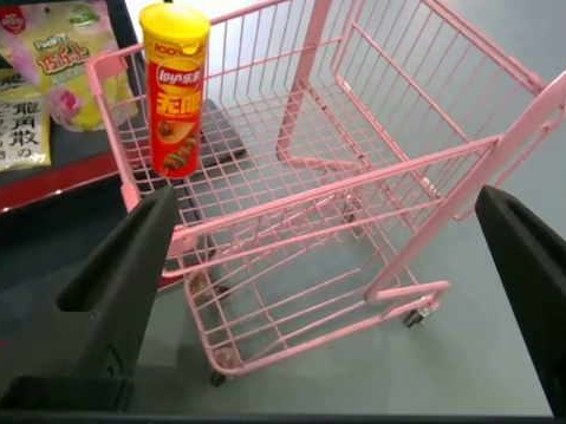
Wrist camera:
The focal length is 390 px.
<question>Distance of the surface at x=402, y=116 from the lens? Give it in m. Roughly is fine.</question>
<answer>1.45 m</answer>
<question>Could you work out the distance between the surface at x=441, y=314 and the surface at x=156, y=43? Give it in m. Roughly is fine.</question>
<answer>0.95 m</answer>
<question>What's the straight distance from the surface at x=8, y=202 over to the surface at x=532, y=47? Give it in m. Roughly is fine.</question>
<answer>2.13 m</answer>
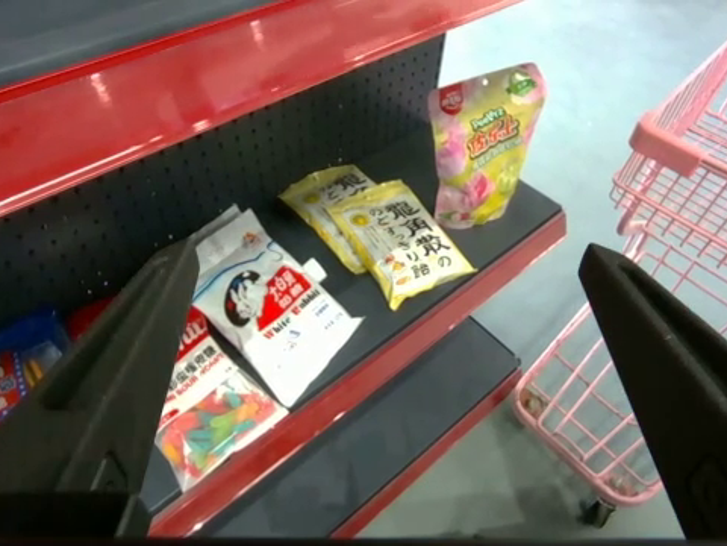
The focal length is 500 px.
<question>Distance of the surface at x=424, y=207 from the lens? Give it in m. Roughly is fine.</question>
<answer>0.74 m</answer>
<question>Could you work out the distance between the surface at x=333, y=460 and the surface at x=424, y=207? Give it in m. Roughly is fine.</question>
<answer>0.49 m</answer>
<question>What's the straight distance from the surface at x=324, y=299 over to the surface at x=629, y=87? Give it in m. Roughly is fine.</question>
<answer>1.99 m</answer>
